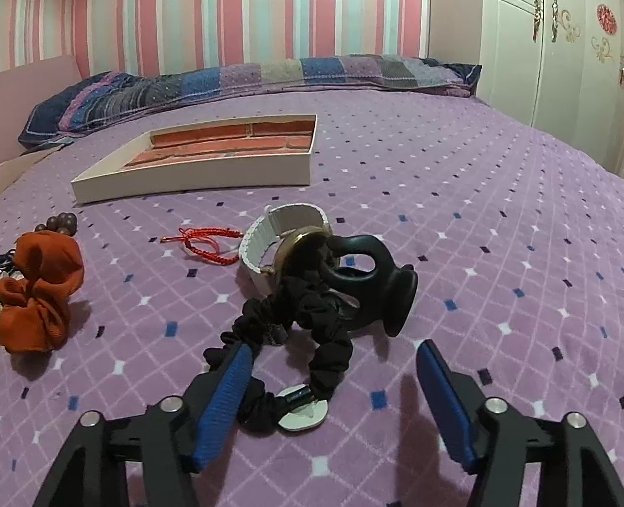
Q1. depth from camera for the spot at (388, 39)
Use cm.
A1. Somewhere near 143.5 centimeters.

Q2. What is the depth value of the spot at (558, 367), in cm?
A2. Approximately 11.1 centimeters.

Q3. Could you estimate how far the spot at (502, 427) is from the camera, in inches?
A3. The camera is 2.2 inches from the spot at (502, 427).

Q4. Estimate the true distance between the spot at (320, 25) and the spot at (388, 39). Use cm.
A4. The distance is about 42.0 centimeters.

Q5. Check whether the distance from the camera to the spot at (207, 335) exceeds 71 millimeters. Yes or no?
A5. yes

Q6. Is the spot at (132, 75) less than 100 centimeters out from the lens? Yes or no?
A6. no

